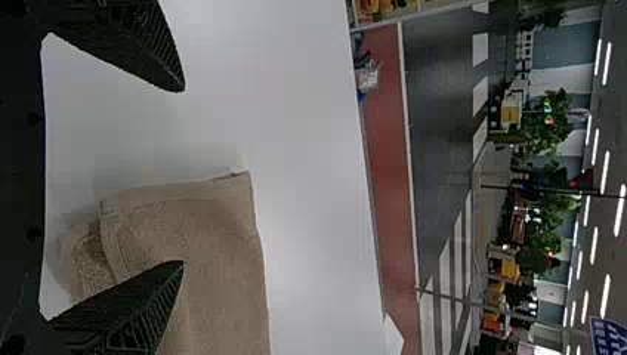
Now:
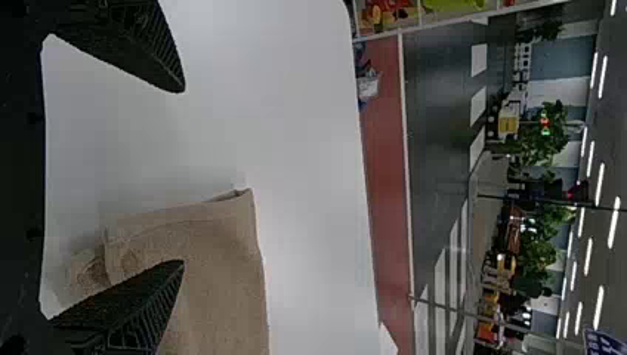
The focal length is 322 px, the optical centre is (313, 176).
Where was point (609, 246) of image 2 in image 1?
[616, 234]
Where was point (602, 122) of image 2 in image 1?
[607, 109]
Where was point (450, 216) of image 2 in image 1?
[454, 207]
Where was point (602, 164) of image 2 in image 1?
[607, 152]
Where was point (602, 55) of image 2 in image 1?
[606, 42]
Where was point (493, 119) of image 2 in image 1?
[495, 109]
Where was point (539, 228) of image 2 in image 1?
[543, 218]
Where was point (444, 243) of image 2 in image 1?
[448, 234]
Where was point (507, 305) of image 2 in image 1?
[513, 295]
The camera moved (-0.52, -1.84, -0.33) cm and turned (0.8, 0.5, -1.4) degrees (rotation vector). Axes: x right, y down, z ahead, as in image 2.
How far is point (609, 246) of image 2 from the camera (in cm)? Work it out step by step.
Same point in image 1: (616, 234)
Lens distortion: small
Corrected for the turn = (616, 234) rotated by (-0.8, -0.5, 1.4) degrees = (610, 245)
Parallax in x = 610 - 609 = 1 px, too small to triangulate
Estimated depth ≈ 709.0 cm
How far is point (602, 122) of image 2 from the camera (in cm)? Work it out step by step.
Same point in image 1: (607, 109)
Lens distortion: small
Corrected for the turn = (607, 109) rotated by (-0.8, -0.5, 1.4) degrees = (603, 121)
Parallax in x = 603 - 602 = 1 px, too small to triangulate
Estimated depth ≈ 885.8 cm
